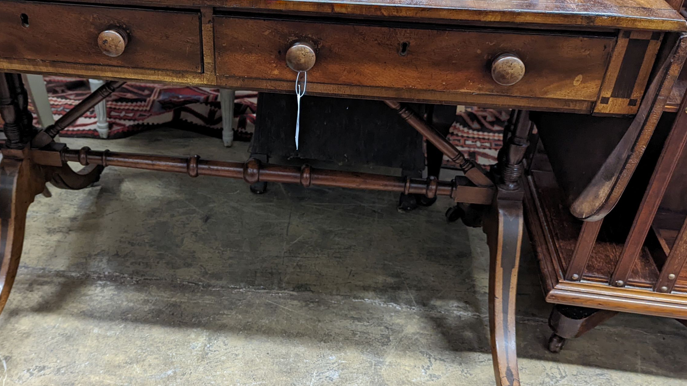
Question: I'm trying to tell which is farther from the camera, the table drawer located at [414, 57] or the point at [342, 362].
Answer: The point at [342, 362] is the more distant one.

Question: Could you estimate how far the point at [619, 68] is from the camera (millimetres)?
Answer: The camera is 883 millimetres from the point at [619, 68].

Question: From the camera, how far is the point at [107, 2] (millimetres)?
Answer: Estimated at 928 millimetres.

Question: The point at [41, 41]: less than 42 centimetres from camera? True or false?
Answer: False.

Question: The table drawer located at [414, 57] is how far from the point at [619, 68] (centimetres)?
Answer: That's roughly 22.2 centimetres.

